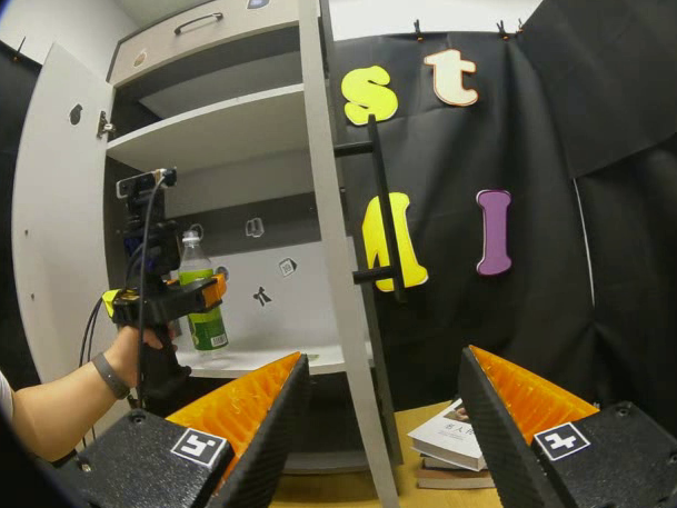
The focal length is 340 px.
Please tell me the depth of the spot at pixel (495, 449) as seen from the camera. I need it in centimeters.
Looks like 8.5 cm.

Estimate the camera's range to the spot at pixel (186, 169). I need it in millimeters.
The spot at pixel (186, 169) sits about 739 mm away.

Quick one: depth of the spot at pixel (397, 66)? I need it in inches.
Approximately 36.6 in.

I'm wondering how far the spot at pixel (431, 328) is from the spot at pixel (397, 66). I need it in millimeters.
Best guess: 951 mm.

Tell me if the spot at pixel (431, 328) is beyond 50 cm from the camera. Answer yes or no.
yes

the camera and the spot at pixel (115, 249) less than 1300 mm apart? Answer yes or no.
yes

